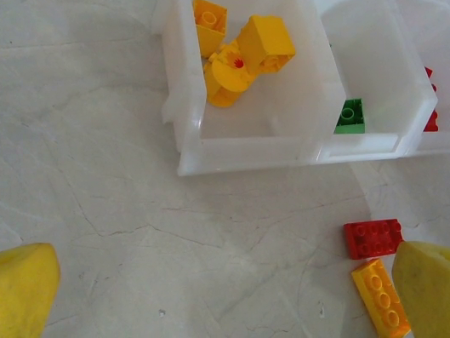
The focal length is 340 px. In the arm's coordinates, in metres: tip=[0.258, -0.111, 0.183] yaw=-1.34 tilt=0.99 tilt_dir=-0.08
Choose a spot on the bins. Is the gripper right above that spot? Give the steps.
Bins: at (244, 152)
Going straight down, the gripper lands at: (122, 284)
Offset right in the picture ≈ 0.073 m
Offset up in the picture ≈ 0.093 m
Picture right, in the arm's axes = (cos(yaw), sin(yaw)) = (cos(-1.34), sin(-1.34)) = (0.229, -0.973)
Picture up, in the arm's axes = (-sin(yaw), cos(yaw)) = (0.973, 0.229)
Move = offset right * picture right + offset up * picture up = 0.073 * (0.229, -0.973) + 0.093 * (0.973, 0.229) = (0.107, -0.050) m
Goal = tip + move = (0.258, -0.111) + (0.107, -0.050) = (0.365, -0.161) m
Length of the move = sqrt(0.107^2 + (-0.050)^2) = 0.118 m
Lined up (within 0.02 m)? 0.118 >= 0.02, so no
